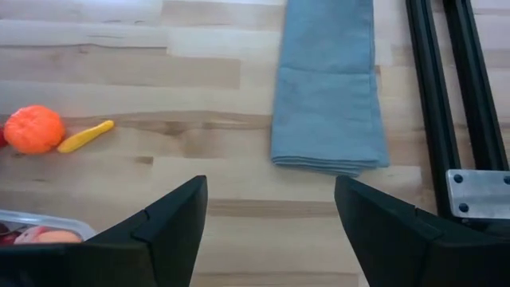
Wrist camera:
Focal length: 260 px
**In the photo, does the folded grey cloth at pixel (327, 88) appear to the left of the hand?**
no

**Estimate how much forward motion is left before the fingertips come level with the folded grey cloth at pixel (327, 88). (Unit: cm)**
22.7

